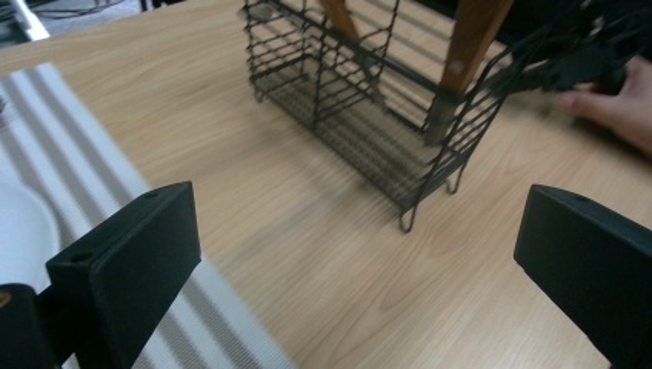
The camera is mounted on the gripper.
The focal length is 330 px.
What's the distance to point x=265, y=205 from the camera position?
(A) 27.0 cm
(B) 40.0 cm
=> (A)
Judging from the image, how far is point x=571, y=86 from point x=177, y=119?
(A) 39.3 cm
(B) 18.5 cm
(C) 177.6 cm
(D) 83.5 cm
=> (A)
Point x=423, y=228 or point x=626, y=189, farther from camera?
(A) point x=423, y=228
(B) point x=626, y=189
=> (B)
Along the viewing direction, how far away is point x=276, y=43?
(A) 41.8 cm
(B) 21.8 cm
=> (A)
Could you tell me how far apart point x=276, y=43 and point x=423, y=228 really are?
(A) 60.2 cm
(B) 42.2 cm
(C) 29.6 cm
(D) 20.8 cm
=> (C)
